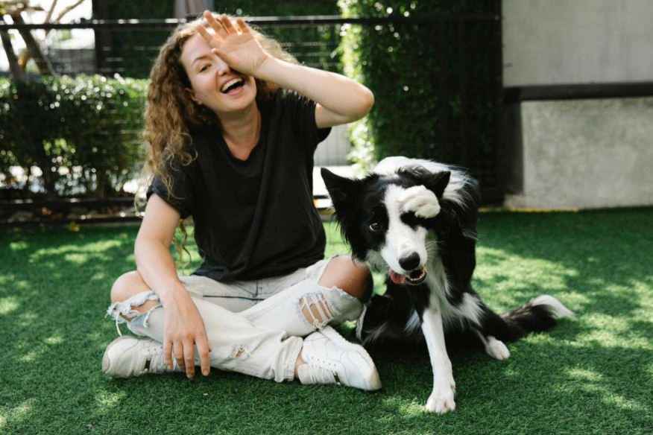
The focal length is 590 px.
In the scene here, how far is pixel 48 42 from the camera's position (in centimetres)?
655

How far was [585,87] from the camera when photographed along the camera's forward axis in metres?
5.26

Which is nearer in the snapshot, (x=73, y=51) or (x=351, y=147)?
(x=351, y=147)

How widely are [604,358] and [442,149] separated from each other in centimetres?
323

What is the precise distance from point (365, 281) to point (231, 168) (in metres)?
0.73

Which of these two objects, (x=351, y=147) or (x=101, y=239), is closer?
(x=101, y=239)

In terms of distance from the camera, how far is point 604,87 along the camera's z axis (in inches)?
206

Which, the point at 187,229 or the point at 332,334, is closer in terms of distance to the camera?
the point at 332,334

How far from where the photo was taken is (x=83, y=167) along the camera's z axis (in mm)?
5391

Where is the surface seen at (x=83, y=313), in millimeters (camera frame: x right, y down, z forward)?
(-1254, 499, 3055)

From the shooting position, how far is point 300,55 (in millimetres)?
5816

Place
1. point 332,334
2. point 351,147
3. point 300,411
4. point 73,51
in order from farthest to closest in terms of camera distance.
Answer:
point 73,51
point 351,147
point 332,334
point 300,411

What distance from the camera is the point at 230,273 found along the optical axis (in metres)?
2.51

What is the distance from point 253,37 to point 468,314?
138 centimetres

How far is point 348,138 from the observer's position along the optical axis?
617 cm

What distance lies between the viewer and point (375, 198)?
6.42ft

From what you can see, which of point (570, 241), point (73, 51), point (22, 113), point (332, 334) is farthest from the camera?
point (73, 51)

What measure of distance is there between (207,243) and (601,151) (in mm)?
4139

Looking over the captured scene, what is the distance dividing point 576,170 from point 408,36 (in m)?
1.95

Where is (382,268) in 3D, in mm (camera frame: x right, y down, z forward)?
(208, 188, 2180)

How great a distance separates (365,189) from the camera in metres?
2.06

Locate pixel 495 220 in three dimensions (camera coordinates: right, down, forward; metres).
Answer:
(1.46, 0.02, 5.10)

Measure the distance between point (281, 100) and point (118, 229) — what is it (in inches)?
128
